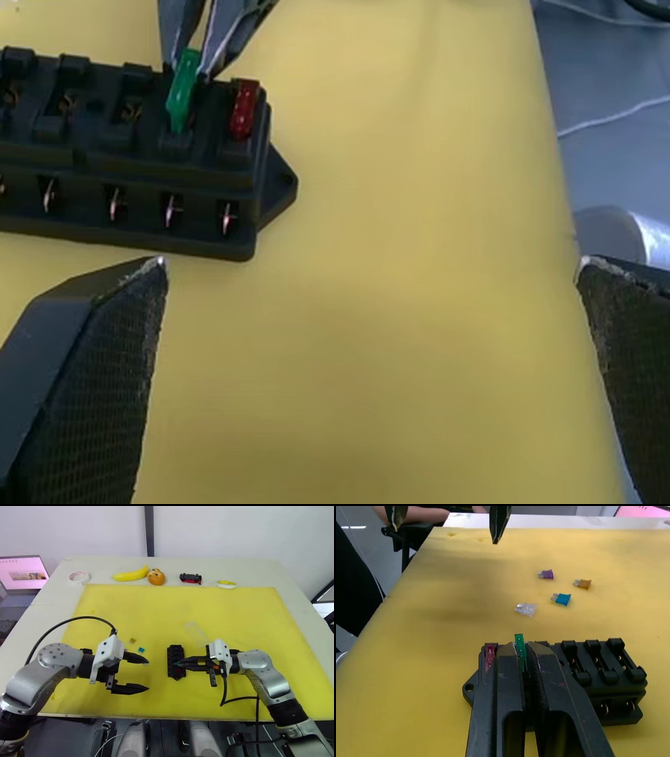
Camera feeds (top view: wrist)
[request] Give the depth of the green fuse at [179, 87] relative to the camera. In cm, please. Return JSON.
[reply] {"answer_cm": 16.6}
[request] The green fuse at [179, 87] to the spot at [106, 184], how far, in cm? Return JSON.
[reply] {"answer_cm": 3.1}
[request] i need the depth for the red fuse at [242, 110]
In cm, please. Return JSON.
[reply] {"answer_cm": 17.1}
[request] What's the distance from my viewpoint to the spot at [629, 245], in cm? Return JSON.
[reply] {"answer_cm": 38.4}
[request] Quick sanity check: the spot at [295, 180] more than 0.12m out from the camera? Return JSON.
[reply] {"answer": true}
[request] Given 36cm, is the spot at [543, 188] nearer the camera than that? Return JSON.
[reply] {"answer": true}
